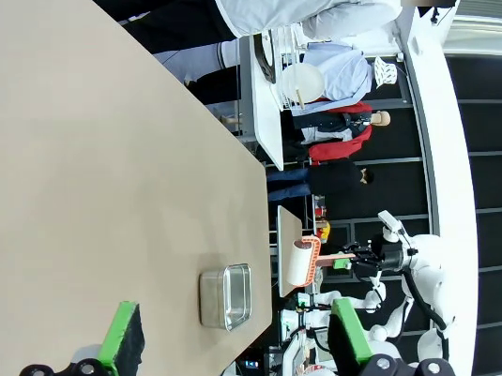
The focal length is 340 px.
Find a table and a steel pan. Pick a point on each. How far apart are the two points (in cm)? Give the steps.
Table: at (45, 171), depth: about 30.3 cm
Steel pan: at (226, 296), depth: about 60.8 cm
Difference in the image plane: about 26.2 cm
Depth difference = 60.8 - 30.3 = 30.5 cm
Straight-line distance = sqrt(difference in the image plane^2 + depth difference^2) = sqrt(26.2^2 + 30.5^2) = 40.2 cm
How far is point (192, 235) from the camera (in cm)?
62.9
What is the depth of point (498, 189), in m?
3.669
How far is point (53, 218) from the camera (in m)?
0.311
